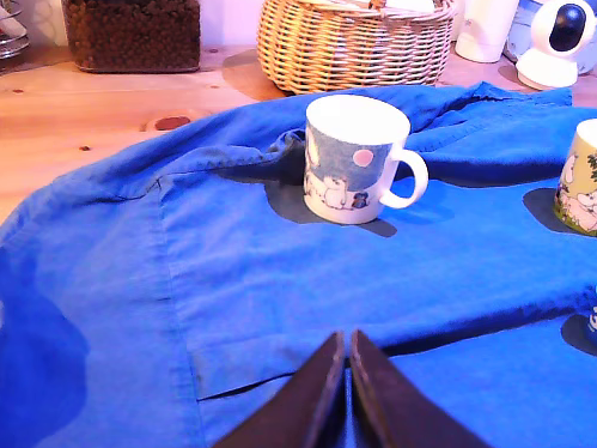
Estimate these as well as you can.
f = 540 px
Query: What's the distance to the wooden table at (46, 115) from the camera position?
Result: 0.539 metres.
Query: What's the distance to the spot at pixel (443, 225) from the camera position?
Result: 0.454 metres.
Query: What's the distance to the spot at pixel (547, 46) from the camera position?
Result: 0.713 metres.
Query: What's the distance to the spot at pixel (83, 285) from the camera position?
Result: 0.360 metres.
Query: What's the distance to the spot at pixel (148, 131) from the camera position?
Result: 0.535 metres.
